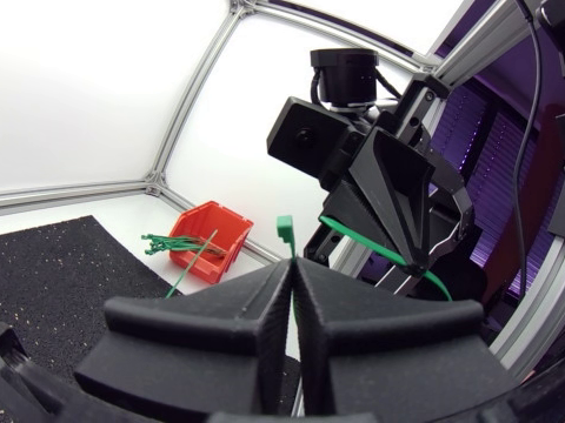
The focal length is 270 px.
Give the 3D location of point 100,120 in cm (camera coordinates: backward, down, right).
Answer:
(-56.3, -23.2, -49.1)

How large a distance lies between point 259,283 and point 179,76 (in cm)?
89.3

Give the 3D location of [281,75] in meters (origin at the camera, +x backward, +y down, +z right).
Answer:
(-0.767, -0.429, -0.005)

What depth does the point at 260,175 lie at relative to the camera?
2.737 ft

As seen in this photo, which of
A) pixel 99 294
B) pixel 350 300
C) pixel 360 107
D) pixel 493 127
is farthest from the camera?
pixel 493 127

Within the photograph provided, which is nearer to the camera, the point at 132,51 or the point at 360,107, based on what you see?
the point at 360,107

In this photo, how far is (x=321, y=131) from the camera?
179 mm

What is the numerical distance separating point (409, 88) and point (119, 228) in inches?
26.88

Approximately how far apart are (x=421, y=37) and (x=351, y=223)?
26.61 inches

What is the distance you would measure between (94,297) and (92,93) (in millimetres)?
479

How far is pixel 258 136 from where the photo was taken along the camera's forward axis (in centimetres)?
81.5

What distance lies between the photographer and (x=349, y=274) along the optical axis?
78.6 cm

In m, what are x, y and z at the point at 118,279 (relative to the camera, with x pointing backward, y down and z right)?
(-0.429, 0.134, -0.312)

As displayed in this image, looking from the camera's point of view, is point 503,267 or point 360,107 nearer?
point 360,107

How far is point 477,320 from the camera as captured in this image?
0.037 meters

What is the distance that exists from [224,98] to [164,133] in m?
0.249

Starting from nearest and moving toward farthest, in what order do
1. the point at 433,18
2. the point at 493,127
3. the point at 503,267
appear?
the point at 433,18 → the point at 503,267 → the point at 493,127

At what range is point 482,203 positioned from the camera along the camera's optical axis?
2.122 m

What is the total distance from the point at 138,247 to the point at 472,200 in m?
2.722

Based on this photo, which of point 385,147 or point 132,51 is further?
point 132,51

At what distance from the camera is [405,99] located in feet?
0.493

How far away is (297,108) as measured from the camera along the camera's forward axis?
0.564 feet

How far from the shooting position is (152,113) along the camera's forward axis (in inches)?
29.20
